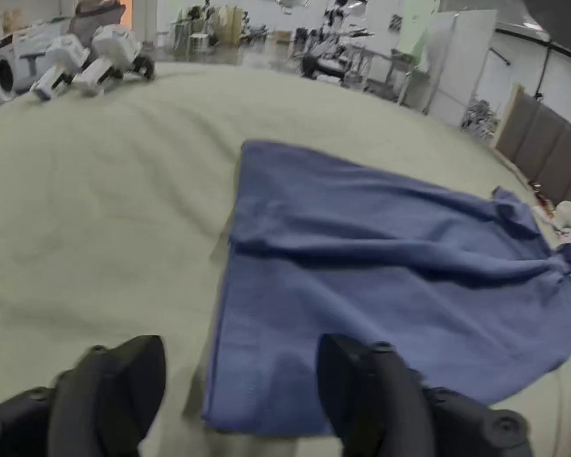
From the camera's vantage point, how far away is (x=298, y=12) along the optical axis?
15.292ft

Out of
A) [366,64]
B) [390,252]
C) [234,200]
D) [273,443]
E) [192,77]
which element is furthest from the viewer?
[366,64]

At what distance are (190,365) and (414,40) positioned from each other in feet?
14.11

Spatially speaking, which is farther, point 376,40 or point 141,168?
point 376,40

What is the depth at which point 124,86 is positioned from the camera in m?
0.44

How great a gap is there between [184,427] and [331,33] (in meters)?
4.25

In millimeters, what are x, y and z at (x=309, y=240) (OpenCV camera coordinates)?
(18, 8, 183)

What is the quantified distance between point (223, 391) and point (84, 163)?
0.868 feet

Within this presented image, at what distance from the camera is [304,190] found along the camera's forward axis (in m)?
0.24

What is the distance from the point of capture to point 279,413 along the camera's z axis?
98 mm

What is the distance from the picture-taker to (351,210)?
232 millimetres

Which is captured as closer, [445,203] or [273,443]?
[273,443]

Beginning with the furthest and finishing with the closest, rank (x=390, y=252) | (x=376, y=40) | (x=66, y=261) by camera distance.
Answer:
1. (x=376, y=40)
2. (x=390, y=252)
3. (x=66, y=261)

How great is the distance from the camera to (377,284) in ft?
0.55

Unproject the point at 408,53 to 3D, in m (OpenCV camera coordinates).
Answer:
(1.907, -2.471, 2.765)

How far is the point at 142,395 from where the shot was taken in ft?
0.22

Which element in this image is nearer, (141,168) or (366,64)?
(141,168)

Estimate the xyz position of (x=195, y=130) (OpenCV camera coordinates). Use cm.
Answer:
(-11.5, -13.0, 29.6)

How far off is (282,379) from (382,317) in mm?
77

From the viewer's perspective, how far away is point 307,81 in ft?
2.37

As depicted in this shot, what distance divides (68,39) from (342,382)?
860 mm

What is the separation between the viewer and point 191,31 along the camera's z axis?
13.630 ft

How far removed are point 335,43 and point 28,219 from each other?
4.22 metres
